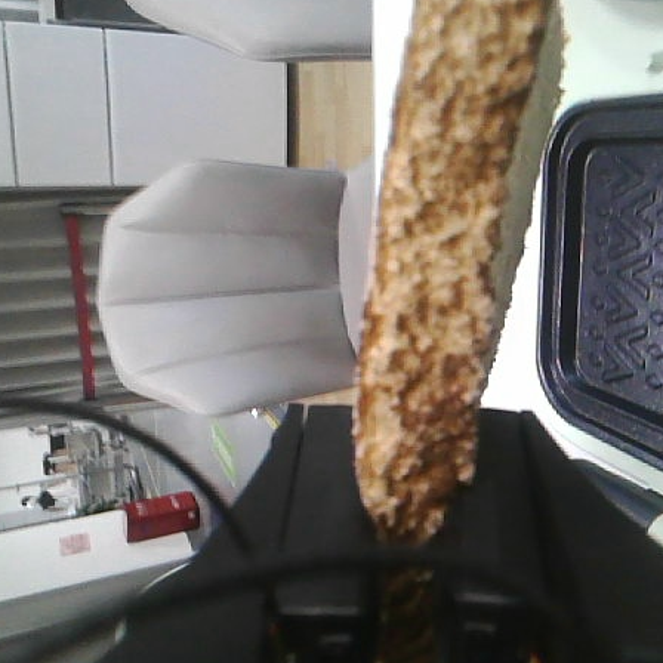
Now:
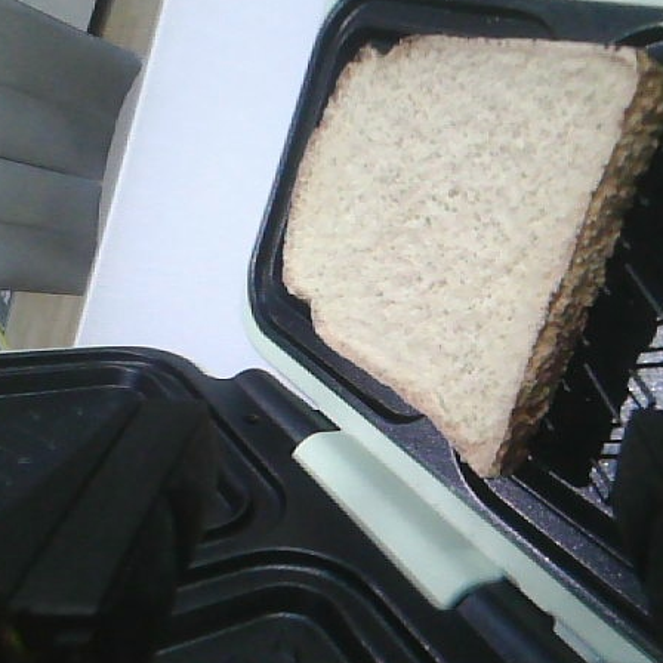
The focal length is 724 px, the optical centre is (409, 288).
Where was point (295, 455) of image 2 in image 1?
[649, 534]
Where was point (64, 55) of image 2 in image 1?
[284, 192]
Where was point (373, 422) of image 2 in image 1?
out of view
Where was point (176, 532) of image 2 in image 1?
on the gripper
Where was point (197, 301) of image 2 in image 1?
hidden
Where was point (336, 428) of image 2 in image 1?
out of view
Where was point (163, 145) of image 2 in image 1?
hidden
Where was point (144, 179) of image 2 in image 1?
hidden
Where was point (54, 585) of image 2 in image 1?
on the gripper
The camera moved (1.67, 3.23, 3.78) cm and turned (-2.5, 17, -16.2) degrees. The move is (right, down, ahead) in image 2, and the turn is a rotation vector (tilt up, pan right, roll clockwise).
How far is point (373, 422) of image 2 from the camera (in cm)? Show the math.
In image 1: out of view, so can't triangulate
Estimated depth: about 23.6 cm
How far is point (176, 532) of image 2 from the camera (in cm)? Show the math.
In image 1: it moves with the camera, so can't triangulate
Estimated depth: about 9.2 cm
